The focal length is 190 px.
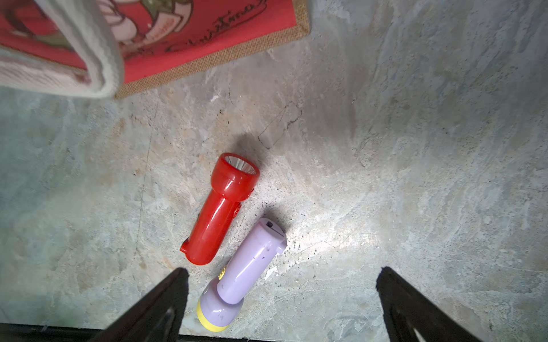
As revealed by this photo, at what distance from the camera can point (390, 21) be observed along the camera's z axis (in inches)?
7.23

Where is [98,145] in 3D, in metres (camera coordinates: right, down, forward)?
(-0.244, -0.030, 0.259)

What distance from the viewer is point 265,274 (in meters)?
0.23

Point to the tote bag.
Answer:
[207, 29]

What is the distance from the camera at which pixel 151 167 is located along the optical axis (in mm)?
248

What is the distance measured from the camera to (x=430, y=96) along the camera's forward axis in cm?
18.4

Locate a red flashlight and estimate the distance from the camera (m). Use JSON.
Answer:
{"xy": [221, 210], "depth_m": 0.195}

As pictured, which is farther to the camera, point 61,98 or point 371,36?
point 61,98

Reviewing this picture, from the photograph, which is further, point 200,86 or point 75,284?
point 75,284

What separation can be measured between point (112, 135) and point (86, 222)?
12.9 centimetres

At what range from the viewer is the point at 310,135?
0.21m

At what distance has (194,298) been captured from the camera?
0.26 metres

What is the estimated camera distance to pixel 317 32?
196 mm

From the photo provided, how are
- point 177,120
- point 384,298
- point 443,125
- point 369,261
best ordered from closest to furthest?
point 384,298 < point 443,125 < point 369,261 < point 177,120

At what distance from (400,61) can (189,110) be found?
23.1 cm

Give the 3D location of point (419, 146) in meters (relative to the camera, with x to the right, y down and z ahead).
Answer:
(0.140, -0.021, 0.190)

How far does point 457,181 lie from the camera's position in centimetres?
18.7

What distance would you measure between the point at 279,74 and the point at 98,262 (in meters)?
0.35
